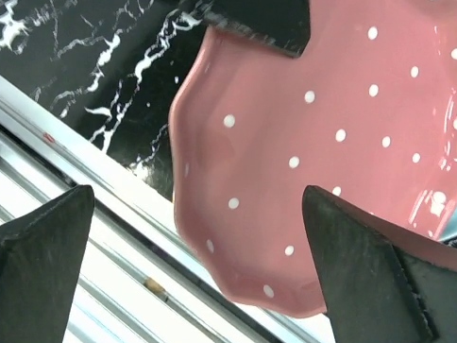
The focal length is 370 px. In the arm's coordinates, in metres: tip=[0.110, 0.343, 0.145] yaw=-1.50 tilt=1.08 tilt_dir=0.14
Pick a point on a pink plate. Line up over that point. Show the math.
Pink plate: at (372, 119)
Where the gripper would land: (205, 199)
Offset right in the image ≈ 0.090 m
Offset up in the image ≈ 0.046 m
Image right, in the arm's axes = (cos(yaw), sin(yaw)) = (cos(-1.50), sin(-1.50)) = (0.071, -0.997)
Image up, in the arm's axes = (-sin(yaw), cos(yaw)) = (0.997, 0.071)
Move = offset right × image right + offset up × image up = 0.090 × (0.071, -0.997) + 0.046 × (0.997, 0.071) = (0.052, -0.086) m
Target = tip + move = (0.110, 0.343) + (0.052, -0.086) = (0.162, 0.257) m
Length of the move = √(0.052² + (-0.086)²) = 0.100 m
Lined up before the move (within 0.02 m)? 0.100 ≥ 0.02, so no
